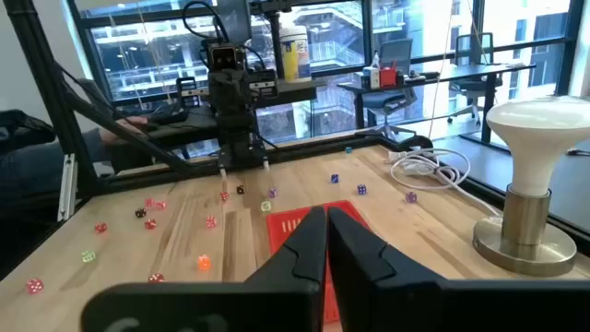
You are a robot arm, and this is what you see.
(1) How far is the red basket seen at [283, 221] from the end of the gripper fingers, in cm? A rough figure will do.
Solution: 29
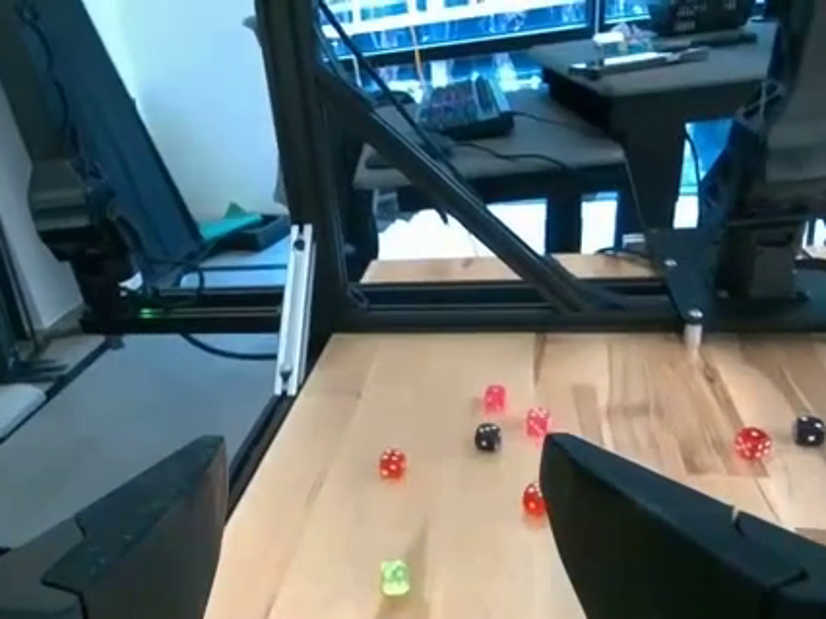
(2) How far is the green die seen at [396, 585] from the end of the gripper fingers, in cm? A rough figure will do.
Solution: 24
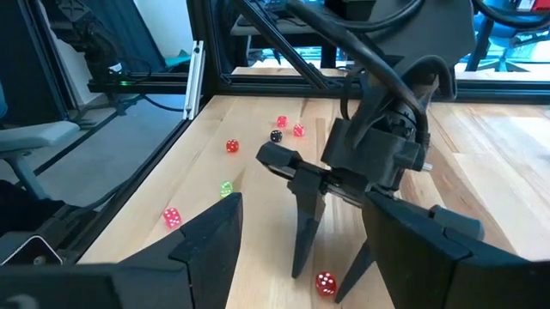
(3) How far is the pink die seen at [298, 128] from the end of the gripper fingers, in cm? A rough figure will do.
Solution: 33
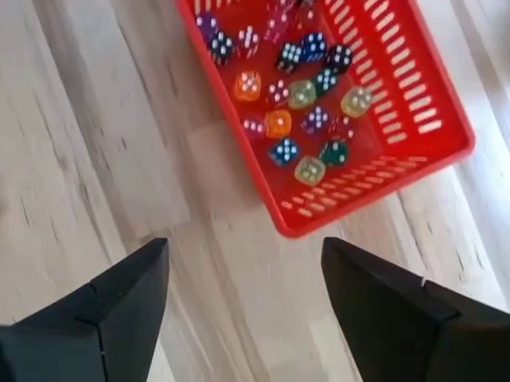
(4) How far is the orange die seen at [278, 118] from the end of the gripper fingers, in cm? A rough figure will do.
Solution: 12
